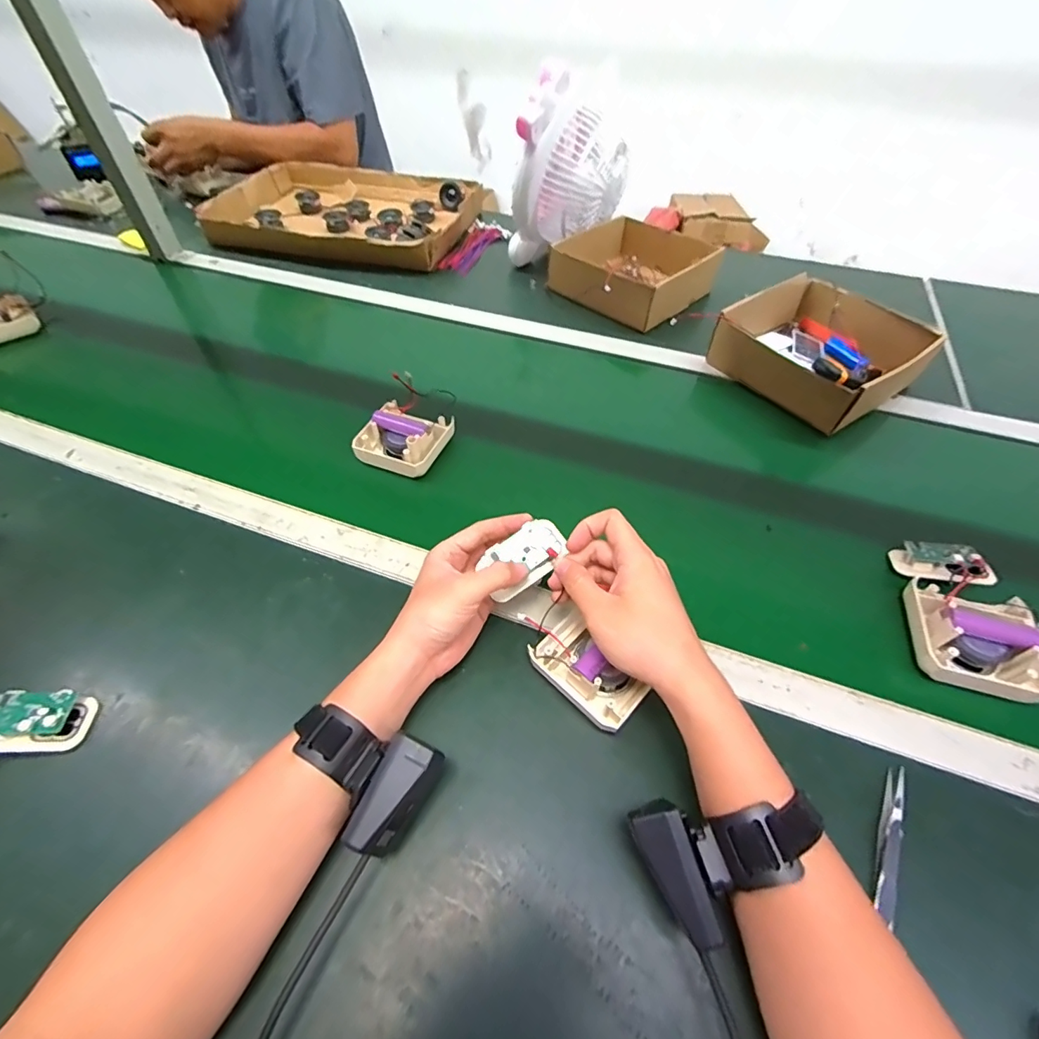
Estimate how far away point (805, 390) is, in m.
0.619
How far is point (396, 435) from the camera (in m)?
0.542
